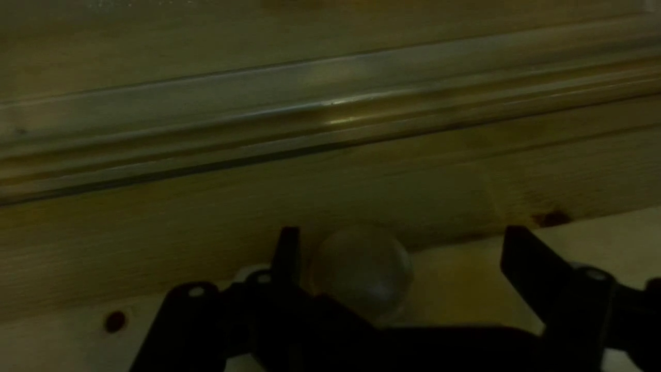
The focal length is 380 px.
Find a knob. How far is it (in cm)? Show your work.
Location: (362, 268)
Edges: (319, 244), (408, 292)
Span in pixels = sqrt((408 - 319)^2 + (292 - 244)^2) = 101 px
Real span ≈ 4.3 cm
Distance from the camera = focal length * real span / span in pixels = 380 * 4.3 / 101 = 16.2 cm
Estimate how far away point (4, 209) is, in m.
0.187
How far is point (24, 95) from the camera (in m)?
0.209
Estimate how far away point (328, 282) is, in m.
0.159
